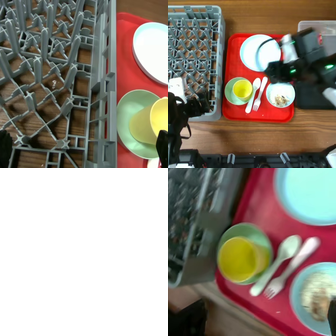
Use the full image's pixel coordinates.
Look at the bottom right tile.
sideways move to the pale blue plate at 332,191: Right by 11.8 cm.
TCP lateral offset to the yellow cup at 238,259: Left by 5.5 cm.
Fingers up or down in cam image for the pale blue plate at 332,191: Up.
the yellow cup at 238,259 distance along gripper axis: 18.0 cm.
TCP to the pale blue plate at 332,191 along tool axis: 22.9 cm.
